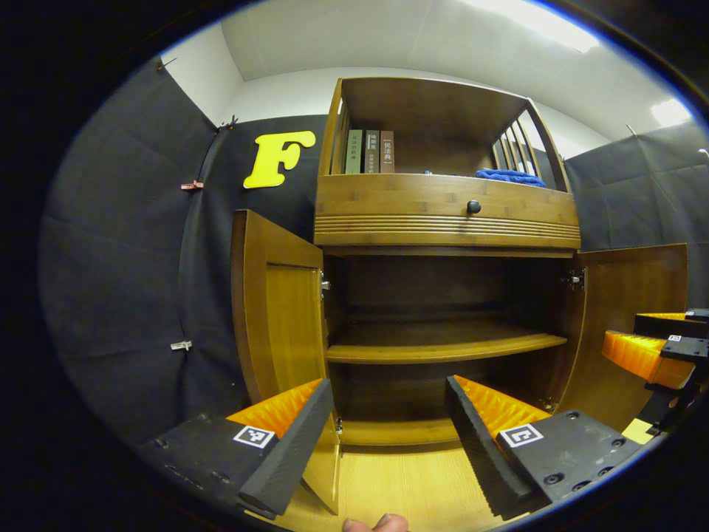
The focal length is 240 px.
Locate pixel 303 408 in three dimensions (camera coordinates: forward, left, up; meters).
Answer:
(0.102, 0.030, -0.085)

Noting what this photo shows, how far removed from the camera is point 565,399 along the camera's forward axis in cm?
29.9

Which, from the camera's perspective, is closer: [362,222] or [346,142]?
[362,222]

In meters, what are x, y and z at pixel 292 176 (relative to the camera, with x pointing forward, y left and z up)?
(0.887, 0.263, 0.415)

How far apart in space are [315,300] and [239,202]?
0.754 metres

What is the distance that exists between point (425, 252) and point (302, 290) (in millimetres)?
235

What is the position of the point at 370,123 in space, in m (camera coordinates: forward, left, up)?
(0.717, -0.037, 0.589)

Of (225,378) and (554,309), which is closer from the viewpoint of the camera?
(554,309)

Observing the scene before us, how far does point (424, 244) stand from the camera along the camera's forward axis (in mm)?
399

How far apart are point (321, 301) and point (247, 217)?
10.44 inches

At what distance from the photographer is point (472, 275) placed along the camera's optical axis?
0.710m

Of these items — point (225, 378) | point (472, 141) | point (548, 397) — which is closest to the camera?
point (548, 397)

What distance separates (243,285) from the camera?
0.136m

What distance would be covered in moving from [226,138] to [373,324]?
1.154m

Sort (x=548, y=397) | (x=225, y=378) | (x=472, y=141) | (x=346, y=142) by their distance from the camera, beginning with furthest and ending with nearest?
(x=225, y=378) > (x=472, y=141) > (x=346, y=142) > (x=548, y=397)

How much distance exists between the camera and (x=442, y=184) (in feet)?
1.322

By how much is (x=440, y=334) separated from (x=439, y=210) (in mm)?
349

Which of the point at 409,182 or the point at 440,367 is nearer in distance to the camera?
the point at 409,182

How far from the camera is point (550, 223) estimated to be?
0.364 meters

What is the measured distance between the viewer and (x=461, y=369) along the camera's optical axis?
719mm

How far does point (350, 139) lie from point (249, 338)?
2.397 ft

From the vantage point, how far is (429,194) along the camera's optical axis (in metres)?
0.405

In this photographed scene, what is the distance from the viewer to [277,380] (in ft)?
0.551
